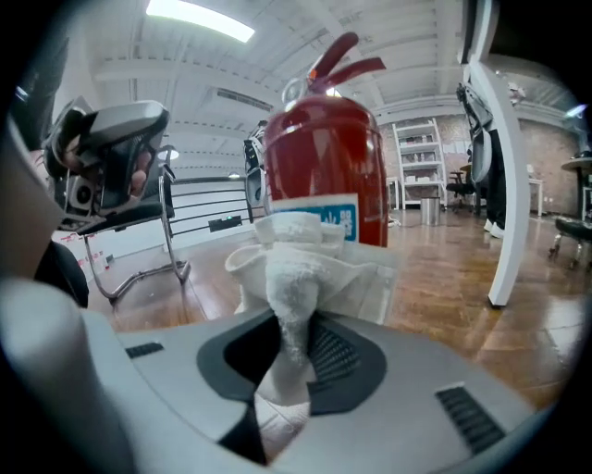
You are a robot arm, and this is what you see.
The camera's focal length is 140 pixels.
Pixel (228, 125) lies at roughly 326 cm from the camera.
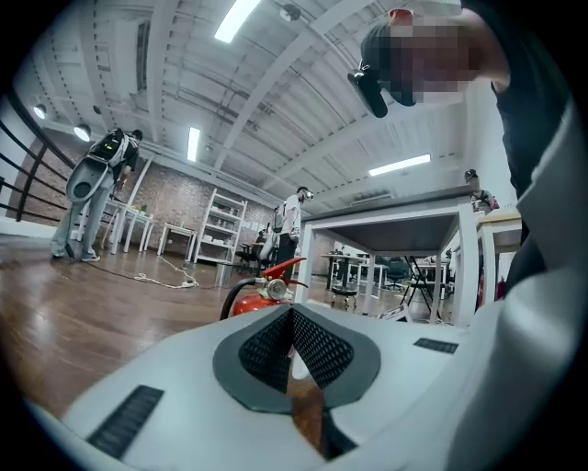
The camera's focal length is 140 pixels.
Pixel (187, 182) lies at roughly 338 cm from the camera.
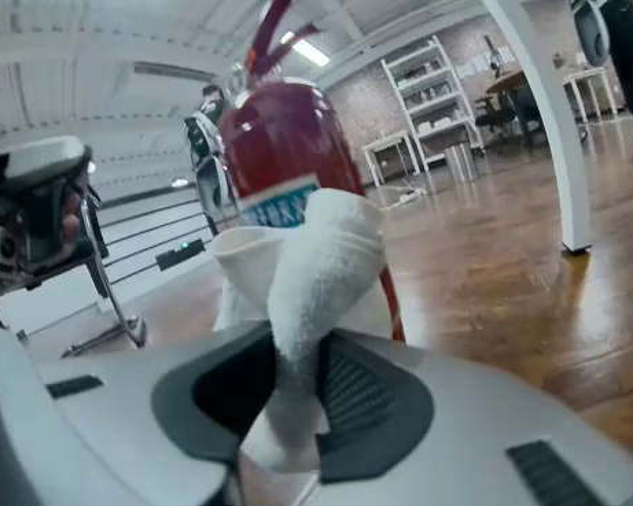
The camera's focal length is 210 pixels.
Pixel (448, 317) lies at roughly 37 cm from the camera.
